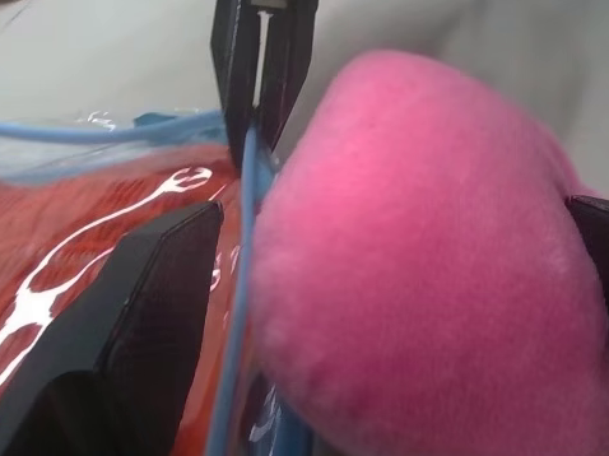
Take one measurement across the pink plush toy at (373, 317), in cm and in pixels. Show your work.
True size ≈ 5.5 cm
Edges: (260, 354), (583, 249)
Size in the image = √((583 − 260)² + (354 − 249)²) = 340 px
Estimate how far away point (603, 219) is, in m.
0.082
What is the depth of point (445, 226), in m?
0.074
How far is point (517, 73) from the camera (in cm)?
21.9
